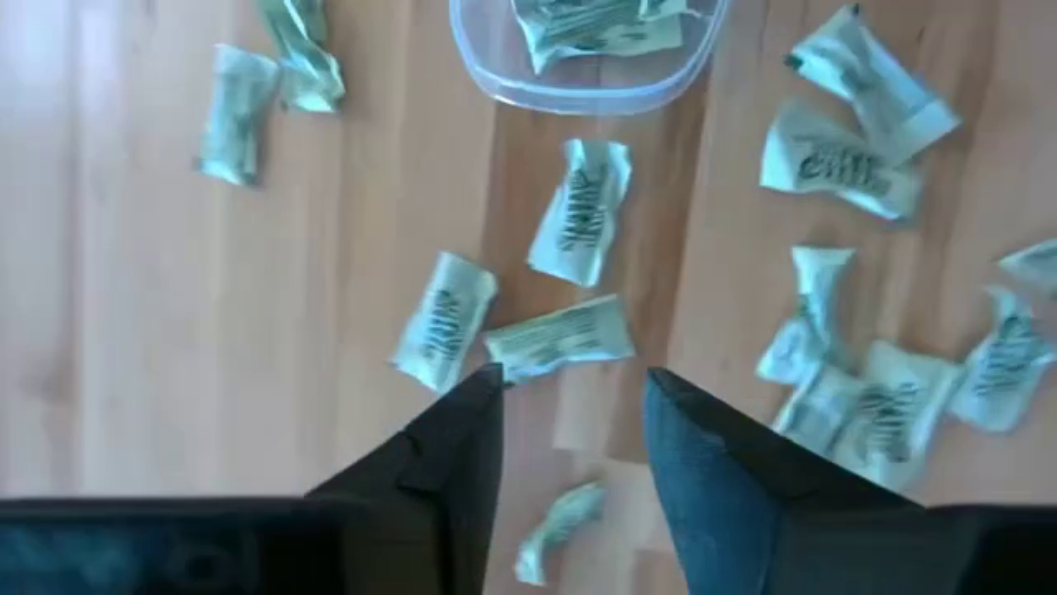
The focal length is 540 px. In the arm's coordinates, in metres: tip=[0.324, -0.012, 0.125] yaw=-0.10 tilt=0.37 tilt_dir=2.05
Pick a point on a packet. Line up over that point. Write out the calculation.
Packet: pixel (562, 336)
Where the gripper would land: (618, 334)
Error right in the picture ≈ -0.024 m
Error up in the picture ≈ 0.000 m
Picture right, in the arm's axes = (cos(yaw), sin(yaw)) = (cos(-0.10), sin(-0.10)) = (0.995, -0.100)
Picture up, in the arm's axes = (-sin(yaw), cos(yaw)) = (0.100, 0.995)
Move = error right × picture right + error up × picture up = -0.024 × (0.995, -0.100) + 0.000 × (0.100, 0.995) = (-0.024, 0.002) m
Target = tip + move = (0.324, -0.012) + (-0.024, 0.002) = (0.300, -0.010) m
Length of the move = √((-0.024)² + 0.002²) = 0.024 m
Lined up to begin with (within 0.02 m)? 0.024 ≥ 0.02, so no
